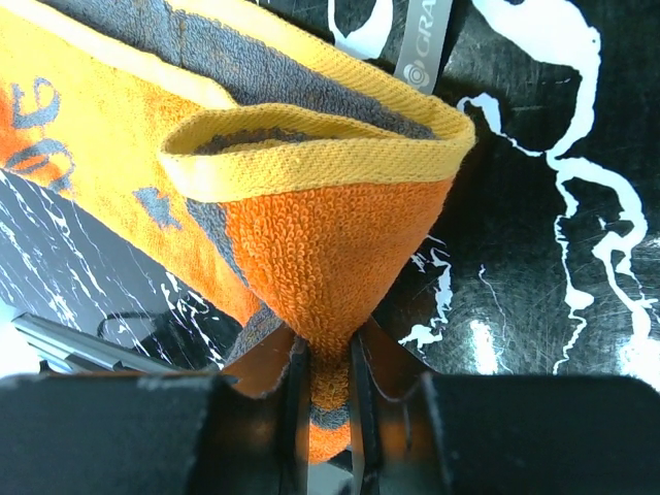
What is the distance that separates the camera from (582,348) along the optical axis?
0.12m

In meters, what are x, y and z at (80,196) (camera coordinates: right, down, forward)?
(-0.144, -0.031, 0.227)

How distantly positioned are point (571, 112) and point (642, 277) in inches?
1.81

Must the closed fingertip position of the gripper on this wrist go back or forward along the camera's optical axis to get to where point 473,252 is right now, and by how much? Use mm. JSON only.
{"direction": "back", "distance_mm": 25}

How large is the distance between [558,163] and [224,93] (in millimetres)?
104

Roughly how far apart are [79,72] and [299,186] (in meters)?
0.16

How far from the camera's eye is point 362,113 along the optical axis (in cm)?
11.3

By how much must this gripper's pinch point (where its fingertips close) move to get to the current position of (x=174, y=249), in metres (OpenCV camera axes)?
(-0.078, -0.021, 0.052)

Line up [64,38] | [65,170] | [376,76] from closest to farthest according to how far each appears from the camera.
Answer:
[376,76], [64,38], [65,170]

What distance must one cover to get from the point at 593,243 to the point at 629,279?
0.01 m

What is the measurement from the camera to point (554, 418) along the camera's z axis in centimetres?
3.2

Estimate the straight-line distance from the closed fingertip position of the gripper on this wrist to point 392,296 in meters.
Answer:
0.02

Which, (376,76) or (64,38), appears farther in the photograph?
(64,38)

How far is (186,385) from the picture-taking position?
0.119 feet

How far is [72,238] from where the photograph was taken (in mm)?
301

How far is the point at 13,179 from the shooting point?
305mm

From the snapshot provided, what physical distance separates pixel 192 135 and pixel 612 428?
0.325 feet

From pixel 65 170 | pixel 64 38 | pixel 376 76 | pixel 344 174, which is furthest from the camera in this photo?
pixel 65 170

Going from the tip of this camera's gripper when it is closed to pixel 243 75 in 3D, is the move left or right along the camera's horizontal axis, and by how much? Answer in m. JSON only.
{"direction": "left", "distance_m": 0.027}

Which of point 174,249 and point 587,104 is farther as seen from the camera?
point 174,249

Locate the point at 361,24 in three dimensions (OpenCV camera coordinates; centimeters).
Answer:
(0.7, -6.1, 10.7)

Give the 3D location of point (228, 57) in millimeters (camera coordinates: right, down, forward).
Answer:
(-34, -63, 130)

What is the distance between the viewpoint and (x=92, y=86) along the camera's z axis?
0.579 ft

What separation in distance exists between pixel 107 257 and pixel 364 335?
0.810 ft

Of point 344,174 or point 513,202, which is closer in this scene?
point 344,174

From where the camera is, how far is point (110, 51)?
0.15 m

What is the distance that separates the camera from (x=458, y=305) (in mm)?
137
